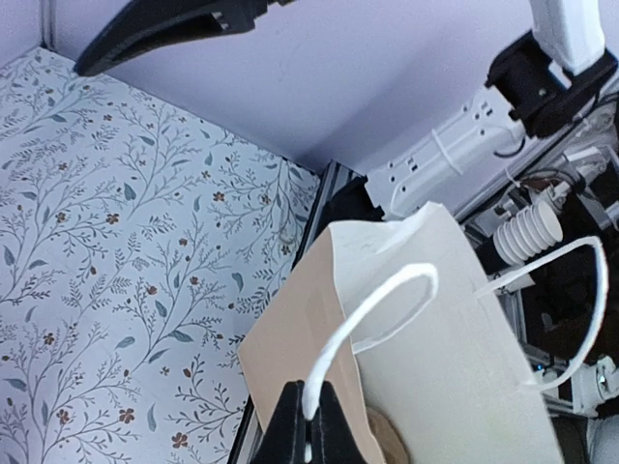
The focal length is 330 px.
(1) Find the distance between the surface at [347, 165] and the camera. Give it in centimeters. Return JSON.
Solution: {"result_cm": 65.1}
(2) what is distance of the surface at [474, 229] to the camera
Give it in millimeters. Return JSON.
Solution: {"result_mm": 694}
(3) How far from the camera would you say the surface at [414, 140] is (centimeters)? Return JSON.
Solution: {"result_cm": 57.8}
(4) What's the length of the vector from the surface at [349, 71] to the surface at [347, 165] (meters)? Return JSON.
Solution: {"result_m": 0.201}
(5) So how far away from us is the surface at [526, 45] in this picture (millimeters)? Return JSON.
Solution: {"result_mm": 254}
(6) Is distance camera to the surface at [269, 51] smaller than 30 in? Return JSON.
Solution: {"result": true}
